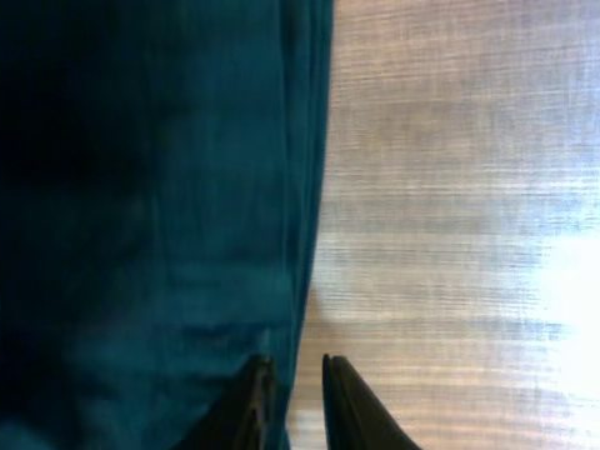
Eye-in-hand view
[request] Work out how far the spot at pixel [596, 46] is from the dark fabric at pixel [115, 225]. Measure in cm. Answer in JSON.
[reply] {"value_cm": 17.3}
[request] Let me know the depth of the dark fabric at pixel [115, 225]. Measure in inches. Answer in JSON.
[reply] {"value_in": 6.3}
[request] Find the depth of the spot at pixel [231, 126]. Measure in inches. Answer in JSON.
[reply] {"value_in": 5.5}
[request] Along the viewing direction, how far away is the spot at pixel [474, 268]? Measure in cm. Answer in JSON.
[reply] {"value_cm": 14.5}
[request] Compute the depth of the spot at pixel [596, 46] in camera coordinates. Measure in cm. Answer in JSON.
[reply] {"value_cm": 11.5}
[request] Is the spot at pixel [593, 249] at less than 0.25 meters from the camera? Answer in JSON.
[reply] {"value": true}
